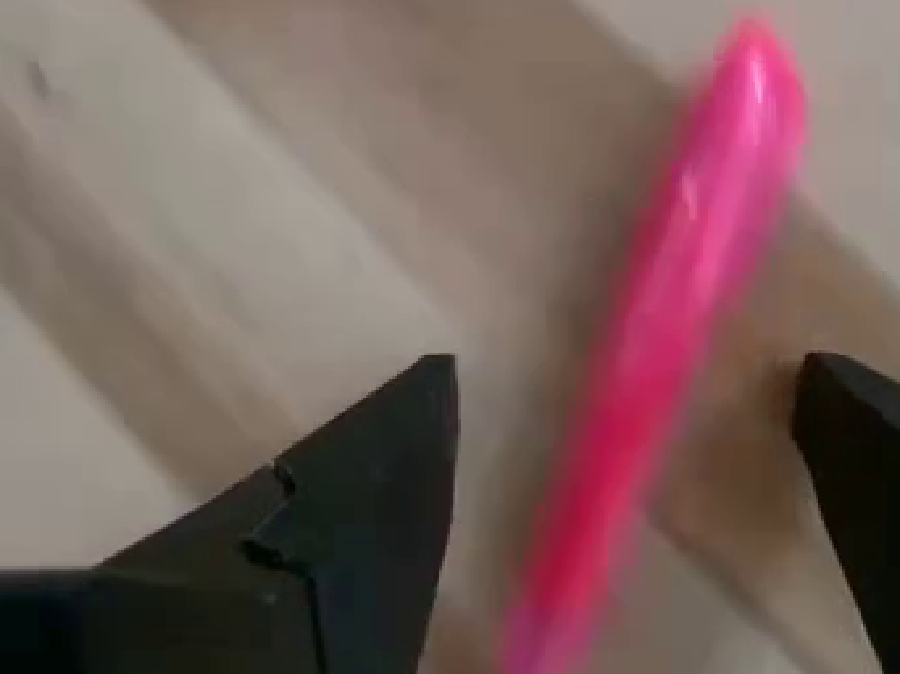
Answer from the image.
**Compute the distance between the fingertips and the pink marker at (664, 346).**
About 1.4 cm from the pink marker at (664, 346).

